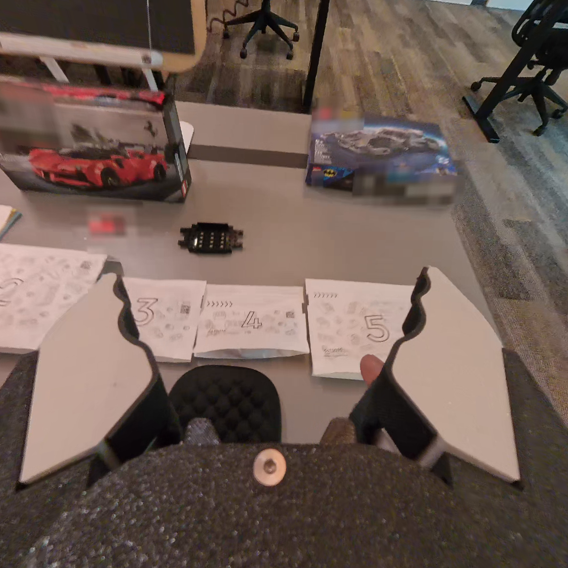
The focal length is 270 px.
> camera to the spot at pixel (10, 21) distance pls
Roughly 32.6 cm from the viewpoint.
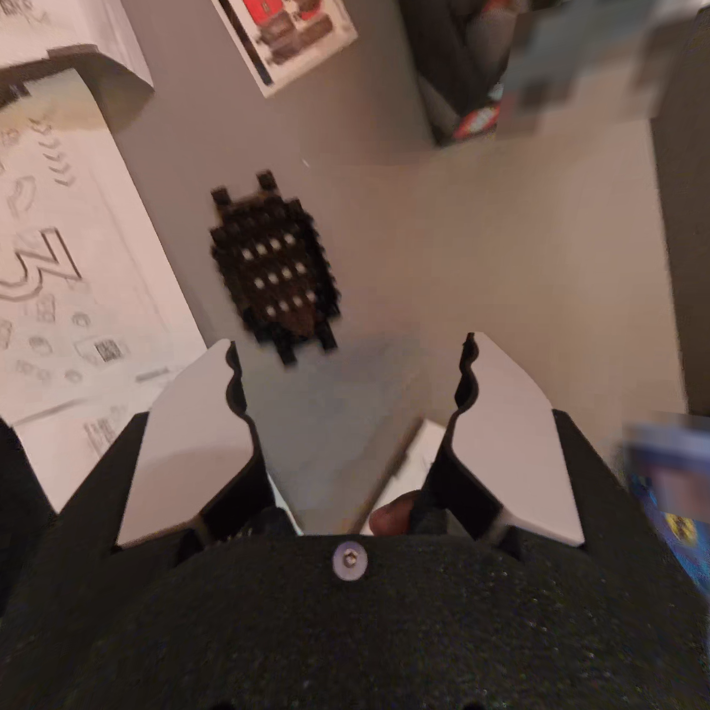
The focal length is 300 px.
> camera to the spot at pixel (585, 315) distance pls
Roughly 17.9 cm from the viewpoint.
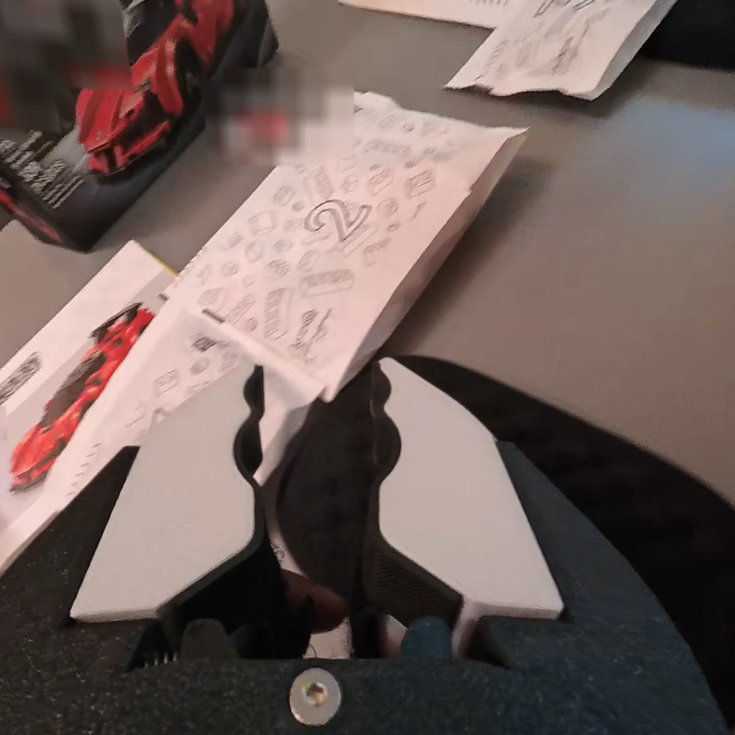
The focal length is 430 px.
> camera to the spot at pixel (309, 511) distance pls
Roughly 19.2 cm from the viewpoint.
